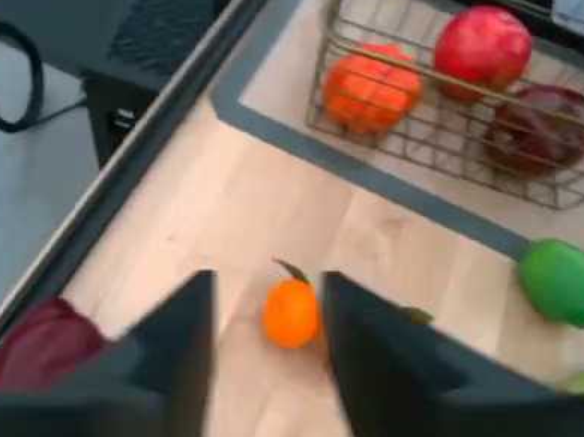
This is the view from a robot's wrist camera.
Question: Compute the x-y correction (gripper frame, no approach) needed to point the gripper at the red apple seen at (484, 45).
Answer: Right by 217 mm, up by 50 mm

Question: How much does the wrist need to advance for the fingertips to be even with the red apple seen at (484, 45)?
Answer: 351 mm

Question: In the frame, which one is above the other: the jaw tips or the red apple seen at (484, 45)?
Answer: The red apple seen at (484, 45)

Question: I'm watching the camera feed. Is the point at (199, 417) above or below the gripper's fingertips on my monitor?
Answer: Below

